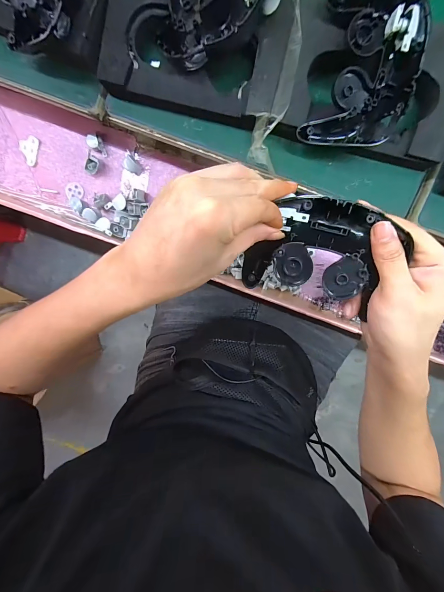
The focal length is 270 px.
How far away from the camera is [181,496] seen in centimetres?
20.7

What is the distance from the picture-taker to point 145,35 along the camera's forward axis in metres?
0.305

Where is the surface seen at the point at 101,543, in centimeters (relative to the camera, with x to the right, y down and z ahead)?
(-7.8, 16.1, 17.5)

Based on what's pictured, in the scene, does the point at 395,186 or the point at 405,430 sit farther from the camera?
the point at 395,186

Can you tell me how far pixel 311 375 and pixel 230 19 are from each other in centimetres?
49.4

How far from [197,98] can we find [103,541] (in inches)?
16.01

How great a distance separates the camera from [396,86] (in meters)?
0.287

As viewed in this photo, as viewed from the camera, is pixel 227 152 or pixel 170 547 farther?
pixel 227 152

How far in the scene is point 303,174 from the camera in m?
0.332

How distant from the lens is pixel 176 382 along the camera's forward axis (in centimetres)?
40.9

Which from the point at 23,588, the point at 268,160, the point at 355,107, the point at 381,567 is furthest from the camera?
the point at 268,160

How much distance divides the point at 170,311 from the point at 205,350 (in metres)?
0.124

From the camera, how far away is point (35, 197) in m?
0.449

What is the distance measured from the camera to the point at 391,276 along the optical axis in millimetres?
218

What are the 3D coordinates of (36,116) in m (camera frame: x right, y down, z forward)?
(-0.294, -0.285, 0.428)

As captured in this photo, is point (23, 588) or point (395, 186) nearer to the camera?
point (23, 588)

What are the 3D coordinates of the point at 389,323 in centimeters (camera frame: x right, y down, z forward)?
(13.7, 2.2, 22.0)

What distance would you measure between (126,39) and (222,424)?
0.454m

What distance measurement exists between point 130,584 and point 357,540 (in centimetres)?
18.2

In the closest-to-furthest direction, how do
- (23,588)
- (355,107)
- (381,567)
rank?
(23,588)
(381,567)
(355,107)

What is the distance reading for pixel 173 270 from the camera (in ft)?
0.642

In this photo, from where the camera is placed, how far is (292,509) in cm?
22.8

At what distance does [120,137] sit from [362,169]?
0.362m
